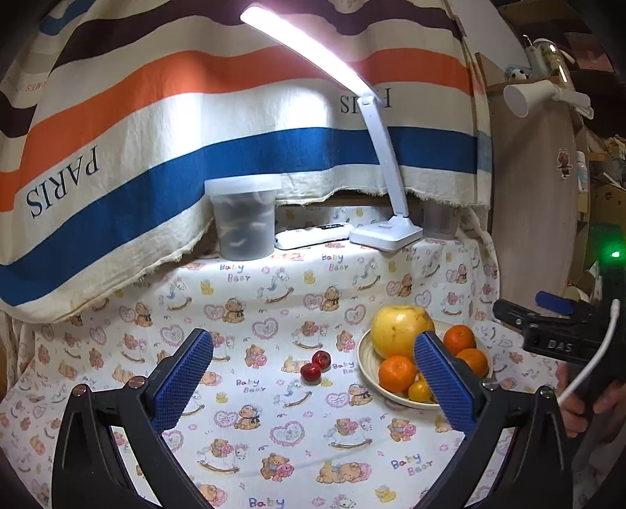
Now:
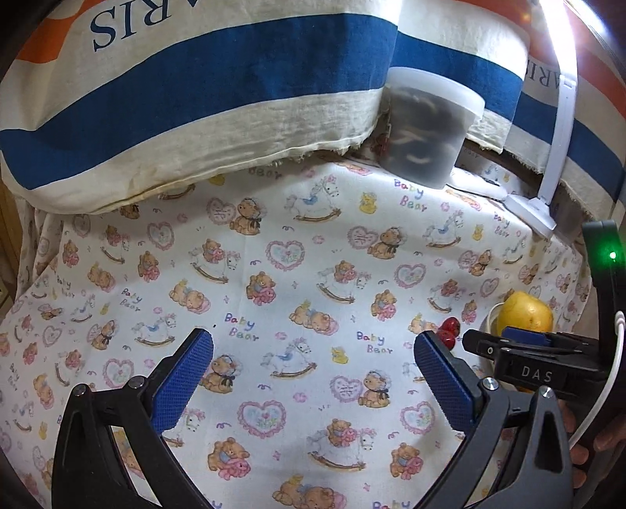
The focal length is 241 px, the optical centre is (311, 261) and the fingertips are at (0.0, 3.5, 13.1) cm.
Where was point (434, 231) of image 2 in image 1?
[264, 291]
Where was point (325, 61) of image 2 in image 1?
[146, 209]
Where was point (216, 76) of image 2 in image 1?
[98, 233]
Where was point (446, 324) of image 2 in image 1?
[314, 358]
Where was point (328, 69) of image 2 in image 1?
[148, 214]
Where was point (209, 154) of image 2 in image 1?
[105, 281]
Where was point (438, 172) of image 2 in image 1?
[257, 245]
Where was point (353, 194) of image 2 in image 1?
[194, 284]
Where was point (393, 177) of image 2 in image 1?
[222, 262]
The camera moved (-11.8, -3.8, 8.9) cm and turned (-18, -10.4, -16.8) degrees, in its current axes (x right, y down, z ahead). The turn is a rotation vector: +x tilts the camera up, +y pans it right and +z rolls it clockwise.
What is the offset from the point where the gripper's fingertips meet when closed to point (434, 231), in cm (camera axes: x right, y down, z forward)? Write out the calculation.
Match in image 1: (264, 291)
Lens distortion: too large to triangulate
Depth by eye ≈ 21.2 cm
Right of the camera ≈ 12.0 cm
Down from the camera ≈ -2.9 cm
From the fingertips = (right, down, depth) - fingertips = (12.0, -2.9, 21.2) - (0.0, 3.5, 13.1) = (12.0, -6.4, 8.1) cm
Would closing now pinch that exact spot? no
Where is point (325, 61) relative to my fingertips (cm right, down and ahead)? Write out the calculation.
Match in image 1: (146, 209)
Lens distortion: too large to triangulate
Depth by eye ≈ 11.8 cm
Right of the camera ≈ 0.9 cm
Down from the camera ≈ -13.2 cm
From the fingertips = (right, down, depth) - fingertips = (0.9, -13.2, 11.8) - (0.0, 3.5, 13.1) = (0.9, -16.7, -1.3) cm
Would closing now pinch that exact spot? no
